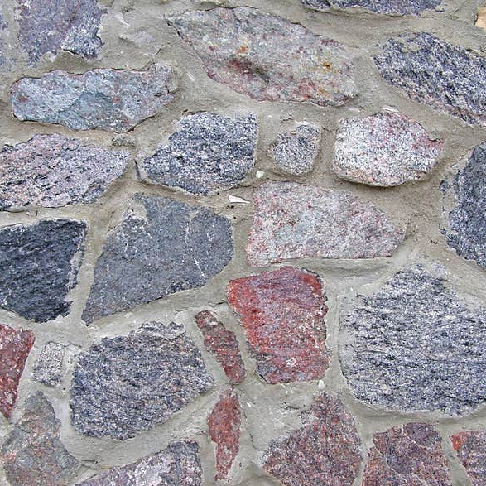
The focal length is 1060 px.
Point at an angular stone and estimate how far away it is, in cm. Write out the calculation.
Position in the image: (268, 56)
Edges: (169, 21), (356, 86)
Size in the image = √((356 - 169)² + (86 - 21)²) = 198 px
Actual size ≈ 31.4 cm
Depth = focal length · actual size / size in the image = 1060 · 31.4 / 198 = 168.1 cm
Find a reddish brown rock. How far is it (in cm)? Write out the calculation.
Position in the image: (283, 323)
Edges: (264, 272), (305, 381)
Size in the image = √((305 - 264)² + (381 - 272)²) = 116 px
Actual size ≈ 18.9 cm
Depth = focal length · actual size / size in the image = 1060 · 18.9 / 116 = 172.7 cm
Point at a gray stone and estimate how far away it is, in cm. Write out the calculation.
Position in the image: (157, 255)
Edges: (83, 311), (223, 217)
Size in the image = √((223 - 83)² + (311 - 217)²) = 169 px
Actual size ≈ 27.1 cm
Depth = focal length · actual size / size in the image = 1060 · 27.1 / 169 = 170.0 cm
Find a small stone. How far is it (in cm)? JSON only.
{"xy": [426, 348], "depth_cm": 175.2}
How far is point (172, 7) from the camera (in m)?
1.658
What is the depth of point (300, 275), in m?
1.726
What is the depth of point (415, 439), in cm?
177.5
